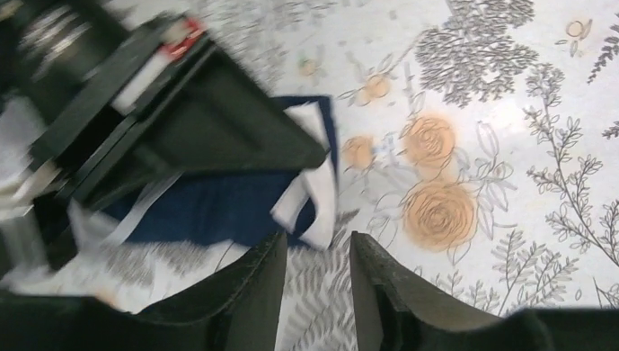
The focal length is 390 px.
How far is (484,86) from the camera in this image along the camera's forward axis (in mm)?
206

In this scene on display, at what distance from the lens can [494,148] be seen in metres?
0.21

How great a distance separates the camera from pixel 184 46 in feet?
0.55

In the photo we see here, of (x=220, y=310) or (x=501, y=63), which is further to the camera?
(x=501, y=63)

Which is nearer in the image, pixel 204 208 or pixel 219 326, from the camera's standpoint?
pixel 219 326

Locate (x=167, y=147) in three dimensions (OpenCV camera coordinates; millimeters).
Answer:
(-67, -13, 186)

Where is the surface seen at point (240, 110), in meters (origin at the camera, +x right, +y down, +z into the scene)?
(-0.034, -0.032, 0.193)

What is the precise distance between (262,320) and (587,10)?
0.21 meters

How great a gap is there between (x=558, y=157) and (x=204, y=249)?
0.701 feet

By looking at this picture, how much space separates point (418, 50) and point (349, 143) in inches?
2.48

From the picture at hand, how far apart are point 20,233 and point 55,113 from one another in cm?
6.1

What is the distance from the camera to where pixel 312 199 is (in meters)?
0.22

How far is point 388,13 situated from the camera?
21.7cm

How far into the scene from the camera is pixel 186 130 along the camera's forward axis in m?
0.19

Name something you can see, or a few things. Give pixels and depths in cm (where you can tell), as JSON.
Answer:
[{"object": "white band", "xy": [316, 190]}, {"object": "underwear", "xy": [207, 206], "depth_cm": 23.4}]

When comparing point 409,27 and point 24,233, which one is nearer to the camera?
point 24,233

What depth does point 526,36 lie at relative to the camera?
0.20 m

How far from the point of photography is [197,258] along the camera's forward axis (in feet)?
0.83
